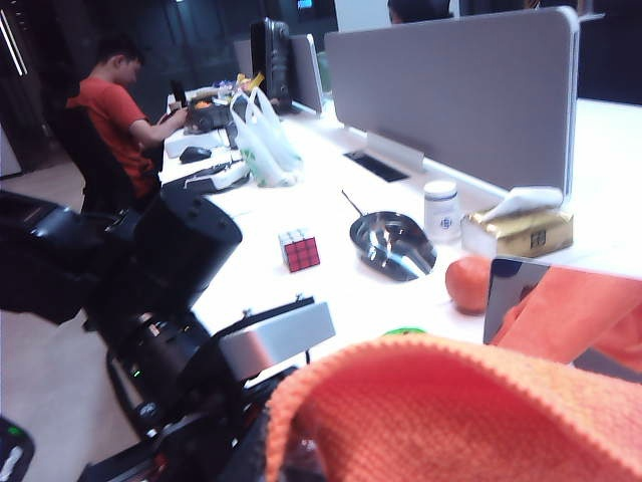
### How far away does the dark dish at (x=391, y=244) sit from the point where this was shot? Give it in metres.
It's 0.763 metres away.

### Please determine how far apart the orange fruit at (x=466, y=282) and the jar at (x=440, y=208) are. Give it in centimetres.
~22.1 centimetres

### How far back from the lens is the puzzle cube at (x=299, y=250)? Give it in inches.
Approximately 30.6 inches.

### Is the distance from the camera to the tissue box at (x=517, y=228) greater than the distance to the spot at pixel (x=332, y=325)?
Yes

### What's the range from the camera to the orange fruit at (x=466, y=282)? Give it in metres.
It's roughly 0.577 metres from the lens.

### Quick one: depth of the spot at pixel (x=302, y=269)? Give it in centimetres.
Close to 79.2 centimetres.

